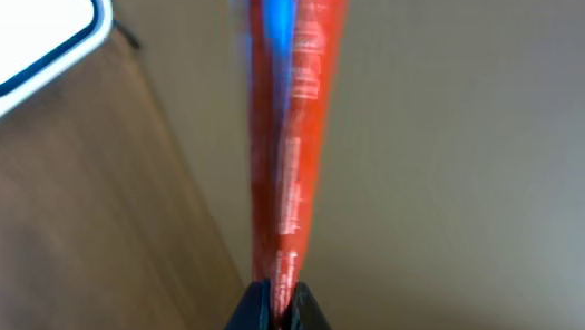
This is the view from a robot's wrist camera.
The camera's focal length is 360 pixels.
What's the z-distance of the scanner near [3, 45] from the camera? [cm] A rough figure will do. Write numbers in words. Seventeen centimetres
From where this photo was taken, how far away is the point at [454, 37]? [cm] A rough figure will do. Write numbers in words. Twenty-seven centimetres
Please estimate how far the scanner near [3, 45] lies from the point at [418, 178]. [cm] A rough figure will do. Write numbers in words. Thirty-four centimetres
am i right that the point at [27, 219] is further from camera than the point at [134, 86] No
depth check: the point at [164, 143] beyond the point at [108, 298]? Yes
